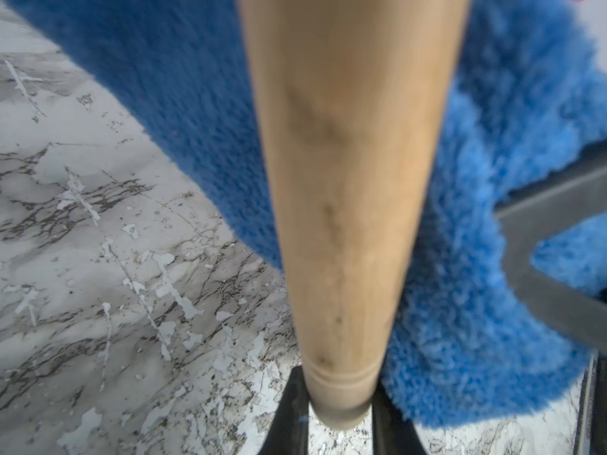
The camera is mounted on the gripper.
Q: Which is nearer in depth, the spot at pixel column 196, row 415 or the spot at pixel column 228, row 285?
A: The nearer one is the spot at pixel column 196, row 415.
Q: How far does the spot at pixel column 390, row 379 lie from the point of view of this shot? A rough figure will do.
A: Somewhere near 7 cm.
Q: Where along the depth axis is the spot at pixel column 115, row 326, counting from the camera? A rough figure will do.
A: The spot at pixel column 115, row 326 sits about 14 cm away.
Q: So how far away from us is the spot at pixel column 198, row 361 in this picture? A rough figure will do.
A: It's about 15 cm away.
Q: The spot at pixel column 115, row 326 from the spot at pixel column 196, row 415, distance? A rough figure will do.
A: About 6 cm, straight-line.
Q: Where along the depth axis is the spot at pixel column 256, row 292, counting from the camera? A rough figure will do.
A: That's 18 cm.
